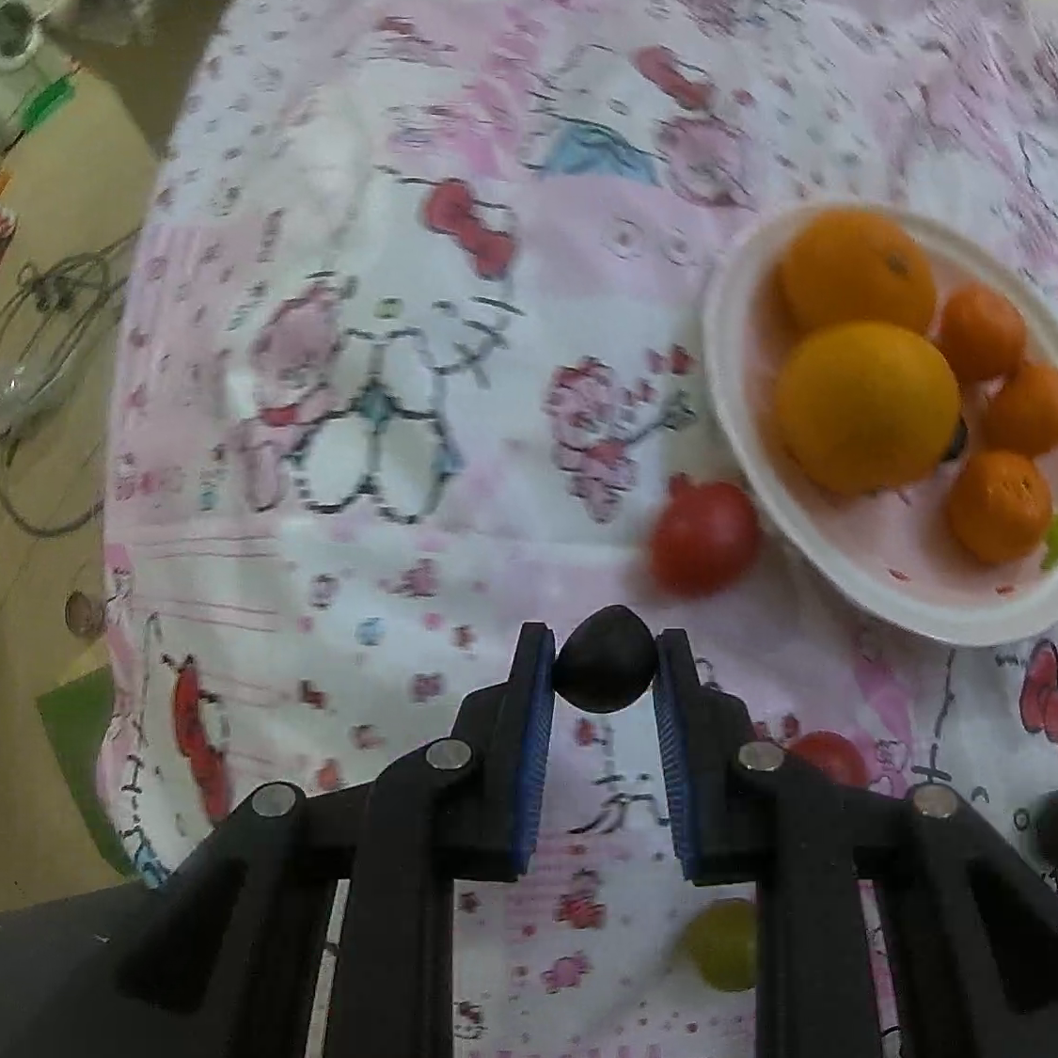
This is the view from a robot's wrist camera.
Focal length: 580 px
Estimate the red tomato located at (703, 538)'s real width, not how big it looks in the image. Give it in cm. 3.5 cm or so.
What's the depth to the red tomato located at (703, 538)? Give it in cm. The depth is 16.8 cm.
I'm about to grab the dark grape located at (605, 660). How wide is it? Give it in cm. roughly 1.8 cm
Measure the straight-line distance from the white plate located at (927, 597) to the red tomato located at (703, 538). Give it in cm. That's roughly 8.2 cm.
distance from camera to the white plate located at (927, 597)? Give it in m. About 0.170 m.
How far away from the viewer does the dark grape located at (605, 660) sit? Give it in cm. 10.7 cm.
